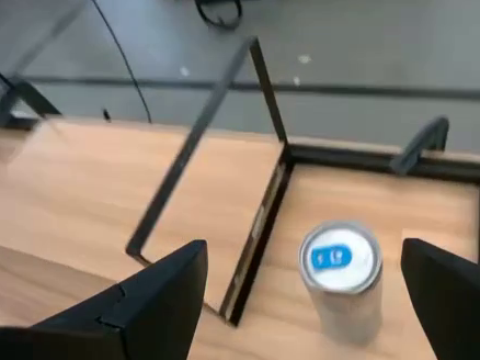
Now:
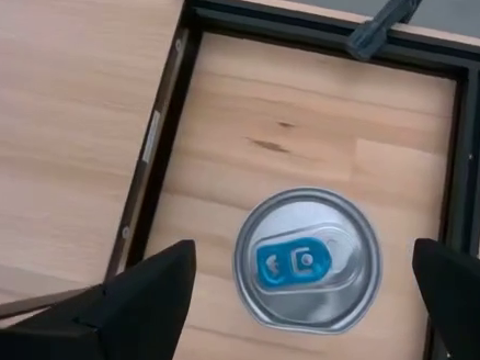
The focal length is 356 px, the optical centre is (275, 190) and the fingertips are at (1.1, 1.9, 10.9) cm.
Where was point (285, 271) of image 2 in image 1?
[327, 260]
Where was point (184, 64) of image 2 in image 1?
[282, 183]
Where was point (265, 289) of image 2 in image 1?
[316, 270]
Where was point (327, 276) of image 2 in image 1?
[350, 264]
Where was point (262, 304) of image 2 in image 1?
[314, 279]
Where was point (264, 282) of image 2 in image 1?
[315, 266]
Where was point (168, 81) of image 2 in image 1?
[271, 192]
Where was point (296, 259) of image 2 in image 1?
[333, 255]
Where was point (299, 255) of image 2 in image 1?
[335, 252]
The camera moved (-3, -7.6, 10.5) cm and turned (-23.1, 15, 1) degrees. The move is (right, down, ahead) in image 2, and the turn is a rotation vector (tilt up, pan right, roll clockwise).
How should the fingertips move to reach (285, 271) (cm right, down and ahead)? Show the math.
Same point in image 1: (327, 260)
Lens distortion: small
With the camera's turn undone = (327, 260) rotated by (23.1, -15, -1) degrees = (232, 114)
Disparity in y = 114 − 271 = -157 px
Pixels from centre = 114 − 190 = -76 px
Depth = (focal length × move down − pixels from centre × move ahead) ÷ disparity = (356 × (-7.6) − (-76) × 10.5) ÷ (-157) = (-2705.6 − (-798)) ÷ (-157) = -1907.6 ÷ (-157) = 12.2 cm
Right of the camera = (x − centre x) × depth ÷ focal length = (285 − 275) × 12.2 ÷ 356 = 0.3 cm
Down from the camera = (y − centre y) × depth ÷ focal length = (271 − 190) × 12.2 ÷ 356 = 2.8 cm
Offset = (right, down, depth) − fingertips = (0.3, 2.8, 12.2) − (1.1, 1.9, 10.9) = (-0.8, 0.9, 1.3) cm
Would closing now pinch that exact spot? maybe
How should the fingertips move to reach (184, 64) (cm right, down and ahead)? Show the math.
Same point in image 1: (282, 183)
Lens distortion: small
With the camera's turn undone = (282, 183) rotated by (23.1, -15, -1) degrees = (180, 27)
Disparity in y = 27 − 64 = -37 px
Pixels from centre = 27 − 190 = -163 px
Depth = (focal length × move down − pixels from centre × move ahead) ÷ disparity = (356 × (-7.6) − (-163) × 10.5) ÷ (-37) = (-2705.6 − (-1711.5)) ÷ (-37) = -994.1 ÷ (-37) = 26.9 cm
Right of the camera = (x − centre x) × depth ÷ focal length = (184 − 275) × 26.9 ÷ 356 = -6.9 cm
Down from the camera = (y − centre y) × depth ÷ focal length = (64 − 190) × 26.9 ÷ 356 = -9.5 cm
Offset = (right, down, depth) − fingertips = (-6.9, -9.5, 26.9) − (1.1, 1.9, 10.9) = (-8.0, -11.4, 16.0) cm
Would closing now pinch that exact spot? no
